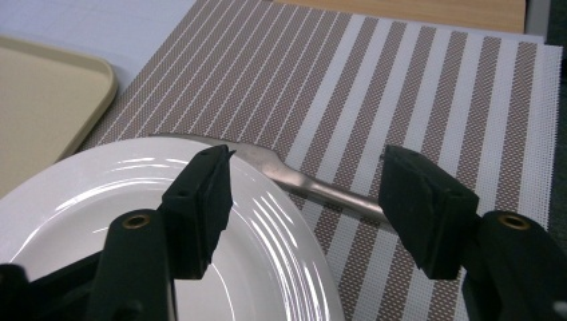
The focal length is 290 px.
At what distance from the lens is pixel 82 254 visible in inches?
6.63

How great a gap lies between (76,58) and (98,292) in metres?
0.27

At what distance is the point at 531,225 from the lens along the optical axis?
0.06m

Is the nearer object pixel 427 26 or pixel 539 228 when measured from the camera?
pixel 539 228

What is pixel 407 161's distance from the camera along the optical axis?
0.09m

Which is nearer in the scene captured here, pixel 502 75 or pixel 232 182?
pixel 232 182

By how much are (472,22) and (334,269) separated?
9.63 inches

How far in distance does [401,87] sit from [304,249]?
5.63 inches

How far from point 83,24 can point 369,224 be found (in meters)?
0.32

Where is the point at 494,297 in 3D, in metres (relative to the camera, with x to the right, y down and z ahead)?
(0.046, 0.030, 0.062)

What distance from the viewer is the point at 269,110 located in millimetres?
214

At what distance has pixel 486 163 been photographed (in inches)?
7.01

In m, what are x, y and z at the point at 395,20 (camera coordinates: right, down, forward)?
(0.094, -0.117, 0.241)

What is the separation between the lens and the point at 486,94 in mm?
200

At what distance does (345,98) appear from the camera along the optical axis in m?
0.21

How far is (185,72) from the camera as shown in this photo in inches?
9.48

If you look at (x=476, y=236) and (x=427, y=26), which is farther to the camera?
(x=427, y=26)

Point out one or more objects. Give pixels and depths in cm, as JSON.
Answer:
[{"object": "placemat", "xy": [415, 86], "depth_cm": 20.9}, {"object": "metal knife", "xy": [314, 187], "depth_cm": 17.8}]
